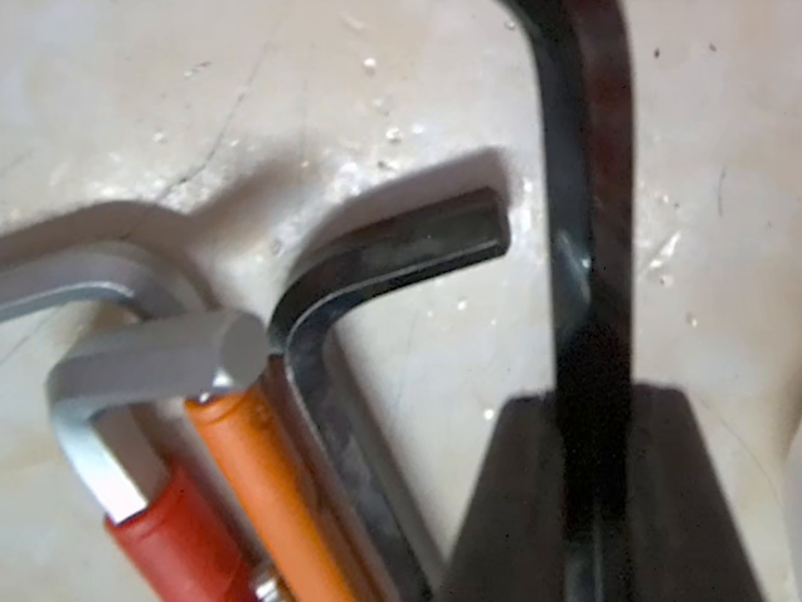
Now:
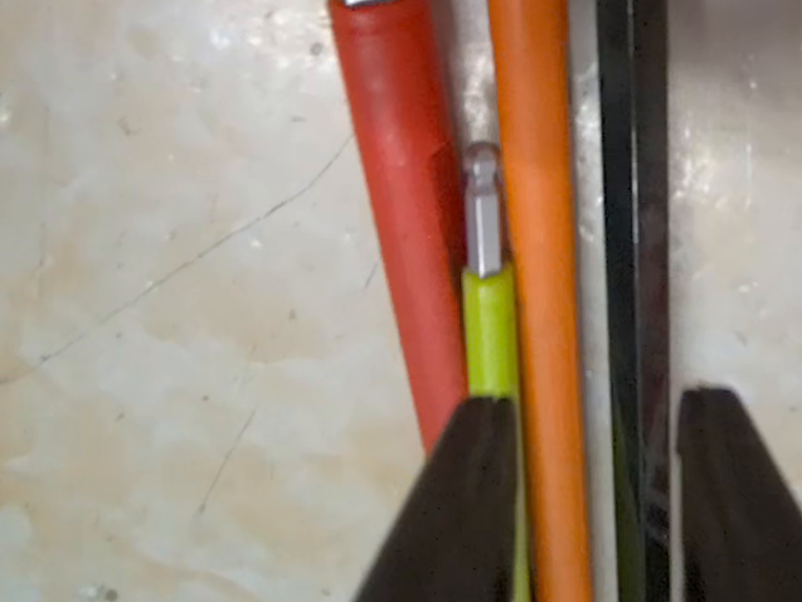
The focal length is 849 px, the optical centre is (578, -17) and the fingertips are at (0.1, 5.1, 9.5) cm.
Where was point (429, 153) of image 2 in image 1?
[222, 591]
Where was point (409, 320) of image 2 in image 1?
out of view
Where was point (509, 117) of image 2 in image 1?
[274, 546]
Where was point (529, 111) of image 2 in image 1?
[288, 535]
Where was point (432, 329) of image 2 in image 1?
out of view
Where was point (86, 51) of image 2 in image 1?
out of view
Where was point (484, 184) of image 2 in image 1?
[272, 598]
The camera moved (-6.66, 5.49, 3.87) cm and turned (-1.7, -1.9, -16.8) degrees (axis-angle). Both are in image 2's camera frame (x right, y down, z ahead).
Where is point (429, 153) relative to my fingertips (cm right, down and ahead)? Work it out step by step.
Match in image 1: (222, 591)
Lens distortion: small
Without the rotation = (222, 591) rotated by (1.7, 1.9, 16.8) degrees = (110, 425)
Shift in x = 110 - 429 = -319 px
Pixels from centre = 110 - 578 = -468 px
Depth = (focal length × move right - pixels from centre × move ahead) / shift = (849 × (-6.66) - (-468) × 3.87) / (-319) = (-5654.34 - (-1811.16)) / (-319) = -3843.18 / (-319) = 12.0 cm
Right of the camera ≈ -2.1 cm
Down from the camera ≈ 2.2 cm
From the fingertips = (right, down, depth) - fingertips = (-2.1, 2.2, 12.0) - (0.1, 5.1, 9.5) = (-2.2, -2.9, 2.5) cm
Between the fingers? no
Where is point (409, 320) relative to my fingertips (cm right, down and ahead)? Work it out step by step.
Match in image 1: out of view, so can't triangulate
Depth by eye ≈ 13.3 cm
Right of the camera ≈ -2.6 cm
Down from the camera ≈ 4.9 cm
From the fingertips = (right, down, depth) - fingertips = (-2.6, 4.9, 13.3) - (0.1, 5.1, 9.5) = (-2.7, -0.2, 3.8) cm
Between the fingers? no
